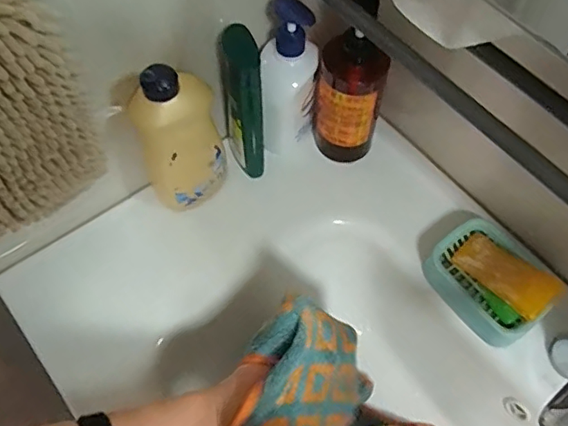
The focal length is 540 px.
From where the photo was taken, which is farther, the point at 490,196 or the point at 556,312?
the point at 490,196

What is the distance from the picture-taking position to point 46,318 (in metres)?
0.577

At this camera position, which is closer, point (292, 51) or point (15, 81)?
point (15, 81)

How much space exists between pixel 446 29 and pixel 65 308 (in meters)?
0.463

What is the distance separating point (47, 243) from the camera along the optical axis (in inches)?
24.13

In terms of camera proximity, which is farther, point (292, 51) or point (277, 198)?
point (277, 198)

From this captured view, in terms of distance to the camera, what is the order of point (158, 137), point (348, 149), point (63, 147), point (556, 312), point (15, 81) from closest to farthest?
point (15, 81), point (63, 147), point (158, 137), point (556, 312), point (348, 149)

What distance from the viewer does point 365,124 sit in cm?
60.7

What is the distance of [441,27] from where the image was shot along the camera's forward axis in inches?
14.41

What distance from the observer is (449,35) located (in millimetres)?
360

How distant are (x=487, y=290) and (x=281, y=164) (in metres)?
0.281

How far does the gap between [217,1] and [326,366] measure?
14.21 inches

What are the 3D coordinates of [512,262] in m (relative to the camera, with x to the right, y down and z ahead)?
(0.243, 0.052, 0.556)

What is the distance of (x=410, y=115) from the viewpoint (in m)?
0.689

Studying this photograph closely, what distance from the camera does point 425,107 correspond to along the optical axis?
2.243 feet

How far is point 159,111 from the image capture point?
1.623 ft

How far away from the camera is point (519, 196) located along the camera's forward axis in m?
0.661

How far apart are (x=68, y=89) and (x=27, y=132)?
0.145ft

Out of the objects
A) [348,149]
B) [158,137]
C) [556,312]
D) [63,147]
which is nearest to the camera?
[63,147]

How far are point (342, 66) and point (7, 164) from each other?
0.334 m

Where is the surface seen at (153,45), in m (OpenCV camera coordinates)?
(-0.124, -0.160, 0.527)

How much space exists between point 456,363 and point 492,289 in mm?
183

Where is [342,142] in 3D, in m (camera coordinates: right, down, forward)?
(0.070, -0.084, 0.638)
